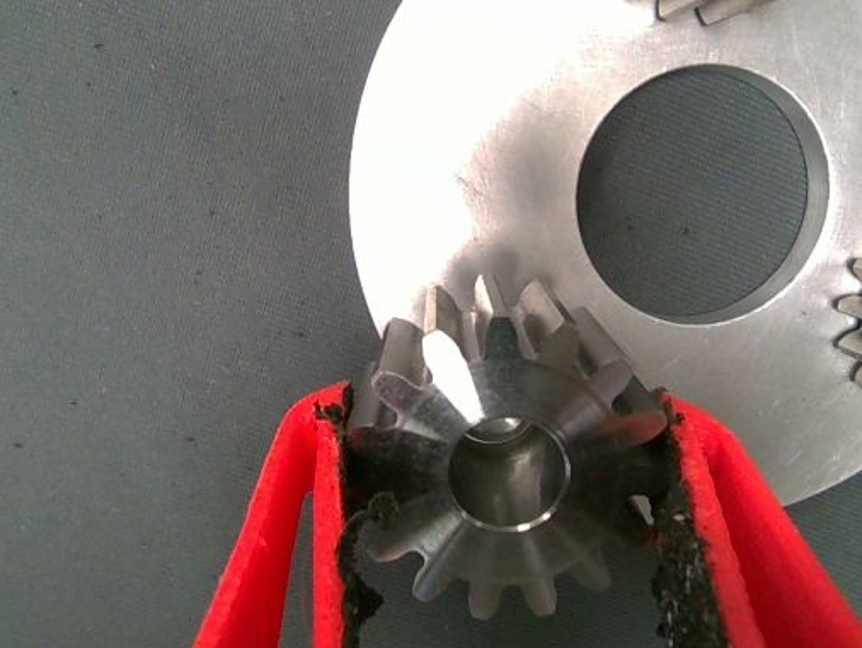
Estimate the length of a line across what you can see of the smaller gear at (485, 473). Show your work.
Physical size ~ 4.4 cm
Edge pixels: (414, 589), (586, 314)
Apparent size = sqrt((586 - 414)**2 + (589 - 314)**2) = 324 px
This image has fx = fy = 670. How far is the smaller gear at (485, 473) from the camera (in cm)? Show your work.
Distance = focal length * physical size / apparent size = 670 * 4.4 / 324 = 9.1 cm
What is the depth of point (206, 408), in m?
0.142
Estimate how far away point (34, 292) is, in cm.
13.7
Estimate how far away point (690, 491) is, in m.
0.074
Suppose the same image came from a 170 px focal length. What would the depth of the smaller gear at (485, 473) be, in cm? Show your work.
Distance = focal length * physical size / apparent size = 170 * 4.4 / 324 = 2.3 cm
